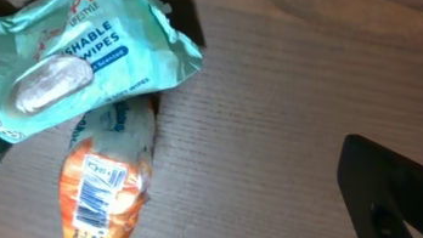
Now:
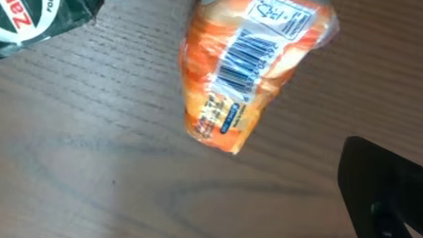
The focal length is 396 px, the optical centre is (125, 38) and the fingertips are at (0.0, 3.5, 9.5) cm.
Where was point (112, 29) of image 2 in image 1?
[27, 162]
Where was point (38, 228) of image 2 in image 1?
out of view
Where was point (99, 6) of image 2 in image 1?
[5, 150]
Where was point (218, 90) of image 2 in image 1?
[79, 226]
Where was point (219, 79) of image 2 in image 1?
[79, 217]
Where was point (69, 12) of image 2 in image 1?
out of view
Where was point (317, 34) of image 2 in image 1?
[133, 184]
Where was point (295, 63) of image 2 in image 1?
[132, 202]
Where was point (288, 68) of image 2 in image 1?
[129, 206]
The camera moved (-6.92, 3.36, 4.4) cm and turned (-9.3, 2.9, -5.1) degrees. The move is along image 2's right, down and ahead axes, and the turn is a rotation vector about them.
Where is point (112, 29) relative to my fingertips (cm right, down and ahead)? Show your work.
Match in image 1: (27, 162)
Lens distortion: small
Without the rotation = (27, 162) rotated by (9.3, -2.9, 5.1) degrees = (2, 86)
Shift in x = 2 - 112 = -110 px
Pixels from centre = 2 - 125 = -123 px
Depth = (focal length × move right - pixels from centre × move ahead) / shift = (396 × (-6.92) - (-123) × 4.4) / (-110) = (-2740.32 - (-541.2)) / (-110) = -2199.12 / (-110) = 20.0 cm
Right of the camera = (x - centre x) × depth / focal length = (112 - 125) × 20.0 / 396 = -0.7 cm
Down from the camera = (y - centre y) × depth / focal length = (29 - 38) × 20.0 / 396 = -0.5 cm
From the fingertips = (right, down, depth) - fingertips = (-0.7, -0.5, 20.0) - (0.0, 3.5, 9.5) = (-0.7, -4.0, 10.5) cm
If I closed now, would that point be between the fingertips? no
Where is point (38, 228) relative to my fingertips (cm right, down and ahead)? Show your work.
Match in image 1: out of view, so can't triangulate
Depth by eye ≈ 28.3 cm
Right of the camera = (x - centre x) × depth / focal length = (38 - 125) × 28.3 / 396 = -6.2 cm
Down from the camera = (y - centre y) × depth / focal length = (228 - 38) × 28.3 / 396 = 13.6 cm
From the fingertips = (right, down, depth) - fingertips = (-6.2, 13.6, 28.3) - (0.0, 3.5, 9.5) = (-6.2, 10.1, 18.8) cm
If I closed now, would that point be between the fingertips? no
